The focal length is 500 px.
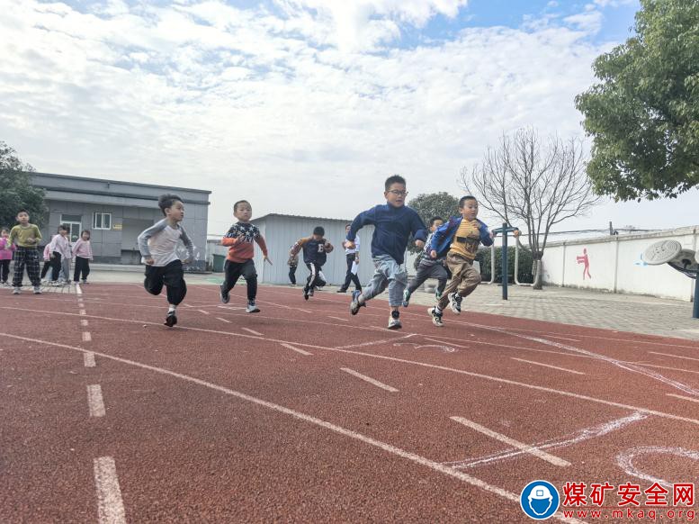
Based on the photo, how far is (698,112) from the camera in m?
9.54

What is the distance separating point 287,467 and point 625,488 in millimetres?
1557

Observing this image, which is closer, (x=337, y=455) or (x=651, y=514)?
(x=651, y=514)

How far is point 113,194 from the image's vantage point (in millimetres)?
33281

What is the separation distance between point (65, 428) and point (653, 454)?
10.5 ft

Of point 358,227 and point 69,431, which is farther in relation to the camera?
point 358,227

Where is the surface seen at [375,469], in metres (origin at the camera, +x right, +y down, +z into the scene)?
(0.12, 0.98, 2.39)

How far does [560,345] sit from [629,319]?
4.95 metres

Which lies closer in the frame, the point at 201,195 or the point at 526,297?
the point at 526,297

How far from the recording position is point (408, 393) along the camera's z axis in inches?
148

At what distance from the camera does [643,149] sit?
11.0m

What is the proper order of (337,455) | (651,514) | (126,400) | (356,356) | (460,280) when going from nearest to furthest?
1. (651,514)
2. (337,455)
3. (126,400)
4. (356,356)
5. (460,280)

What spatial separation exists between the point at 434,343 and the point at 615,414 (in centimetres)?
287

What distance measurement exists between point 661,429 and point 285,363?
2.98 meters

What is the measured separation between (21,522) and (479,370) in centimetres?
374

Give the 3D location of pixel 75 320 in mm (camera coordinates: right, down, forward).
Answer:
(-3838, 824, 7055)

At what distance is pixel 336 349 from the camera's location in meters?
5.51

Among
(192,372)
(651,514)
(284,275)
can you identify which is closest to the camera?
(651,514)

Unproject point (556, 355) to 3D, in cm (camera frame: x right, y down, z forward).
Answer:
(236, 106, 575)

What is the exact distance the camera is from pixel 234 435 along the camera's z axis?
109 inches

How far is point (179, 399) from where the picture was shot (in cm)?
343

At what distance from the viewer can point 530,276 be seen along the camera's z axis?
2700cm

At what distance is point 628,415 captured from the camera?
342 centimetres
